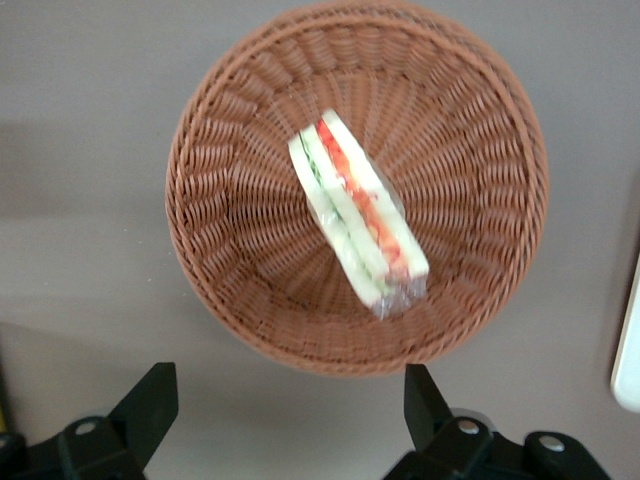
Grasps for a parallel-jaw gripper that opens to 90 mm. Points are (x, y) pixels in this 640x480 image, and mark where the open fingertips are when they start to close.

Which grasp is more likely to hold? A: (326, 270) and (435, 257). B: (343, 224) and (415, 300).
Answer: A

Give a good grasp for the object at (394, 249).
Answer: [[312, 263], [426, 200]]

